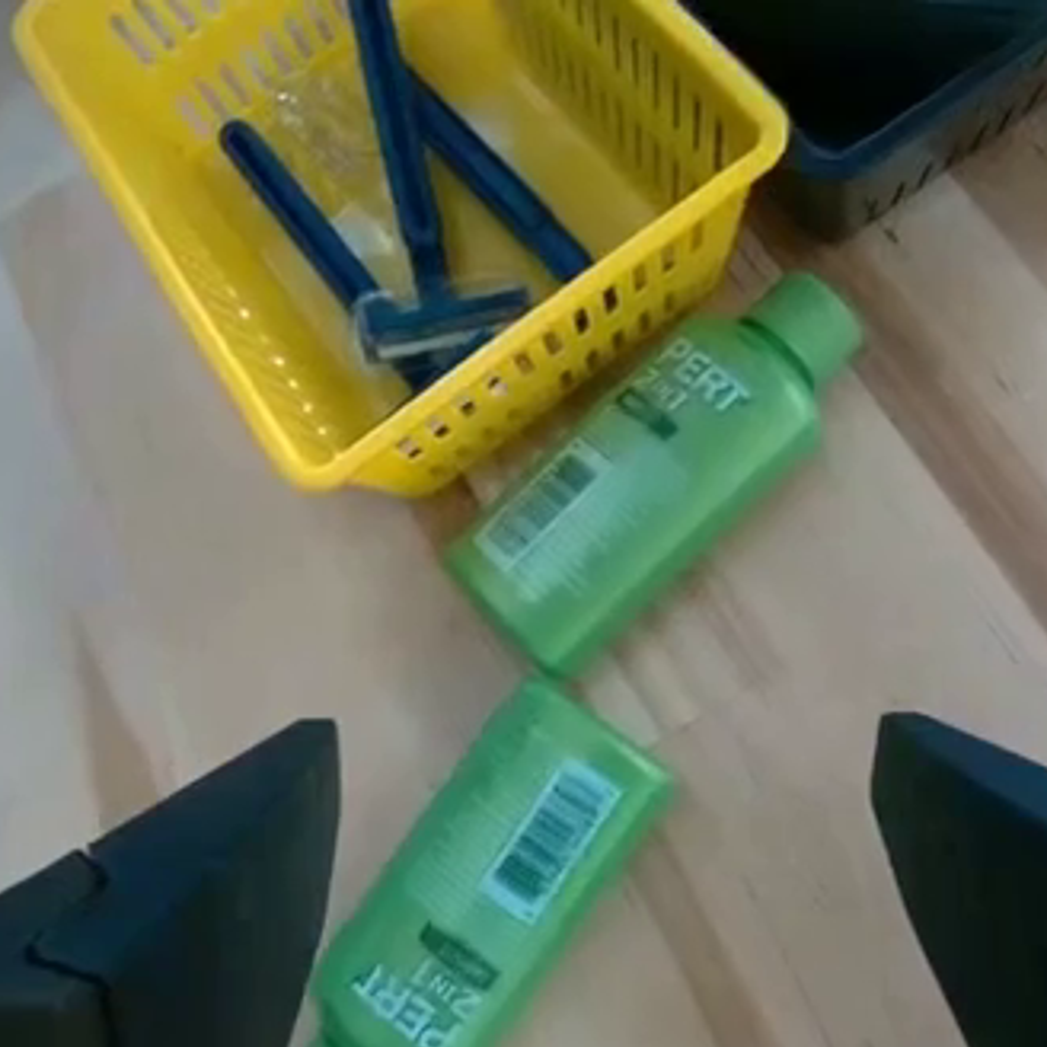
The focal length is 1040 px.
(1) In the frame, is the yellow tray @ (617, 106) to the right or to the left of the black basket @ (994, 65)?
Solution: left
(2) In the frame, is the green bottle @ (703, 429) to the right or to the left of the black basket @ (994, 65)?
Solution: left
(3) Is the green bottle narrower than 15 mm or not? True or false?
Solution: false
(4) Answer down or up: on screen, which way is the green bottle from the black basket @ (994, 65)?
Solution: down
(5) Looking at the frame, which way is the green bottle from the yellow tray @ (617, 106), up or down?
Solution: down
